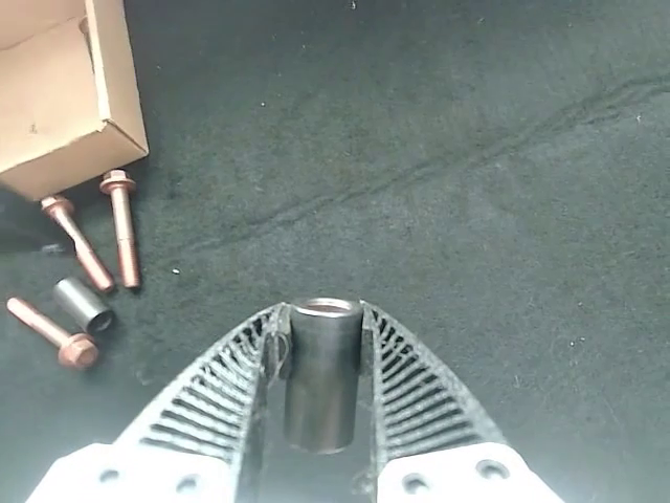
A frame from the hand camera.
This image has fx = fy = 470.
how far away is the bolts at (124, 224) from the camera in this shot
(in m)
around 0.30 m
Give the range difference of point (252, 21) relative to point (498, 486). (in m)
around 0.27 m
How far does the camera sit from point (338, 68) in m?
around 0.31 m
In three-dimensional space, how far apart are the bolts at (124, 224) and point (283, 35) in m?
around 0.17 m
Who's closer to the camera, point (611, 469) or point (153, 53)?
point (611, 469)
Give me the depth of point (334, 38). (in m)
around 0.32 m
